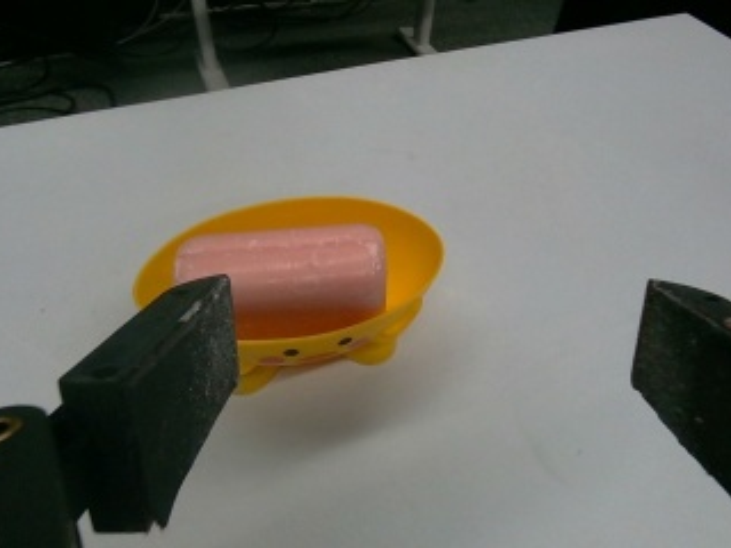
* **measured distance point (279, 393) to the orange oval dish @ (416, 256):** 3.5in.
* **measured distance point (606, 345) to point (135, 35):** 77.2in.
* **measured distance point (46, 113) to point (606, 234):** 65.9in.
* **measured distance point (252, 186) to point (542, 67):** 11.6in.
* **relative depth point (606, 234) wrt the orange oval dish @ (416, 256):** 3.1in.
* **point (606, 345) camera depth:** 10.1in.
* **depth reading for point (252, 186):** 12.5in.
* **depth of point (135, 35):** 68.9in.
